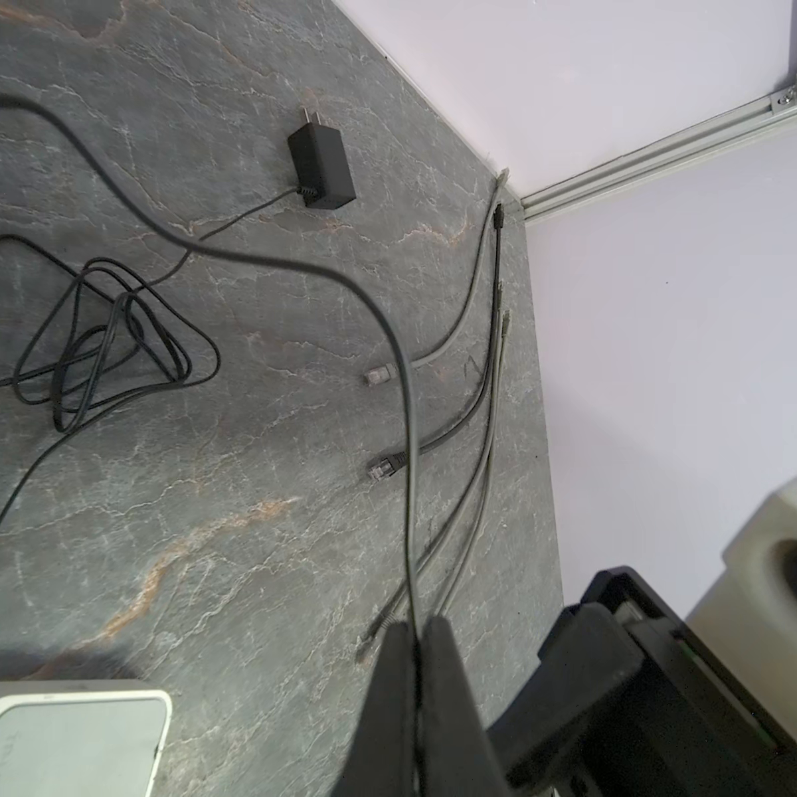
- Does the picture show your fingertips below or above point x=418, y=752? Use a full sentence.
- The fingertips appear above point x=418, y=752 in the picture.
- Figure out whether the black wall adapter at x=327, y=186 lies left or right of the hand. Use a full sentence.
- In the photo, the black wall adapter at x=327, y=186 is found to the left of the gripper.
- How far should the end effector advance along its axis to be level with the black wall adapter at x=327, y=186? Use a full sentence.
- The forward distance from the fingertips along the tool axis to the black wall adapter at x=327, y=186 is 0.293 m.
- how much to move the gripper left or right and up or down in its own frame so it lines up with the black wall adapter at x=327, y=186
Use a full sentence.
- The sideways and vertical offset from the gripper's axis to the black wall adapter at x=327, y=186 is 0.054 m left and 0.066 m up.
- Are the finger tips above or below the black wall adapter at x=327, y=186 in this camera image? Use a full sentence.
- In the camera image, the finger tips are below the black wall adapter at x=327, y=186.
